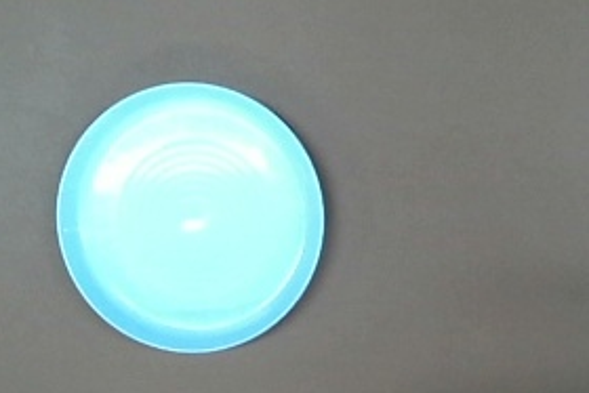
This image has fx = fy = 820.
Relative to the camera, the light blue plate seen at (188, 211) sits at a depth of 58 cm.
From the image, the width of the light blue plate seen at (188, 211) is estimated at 19 cm.
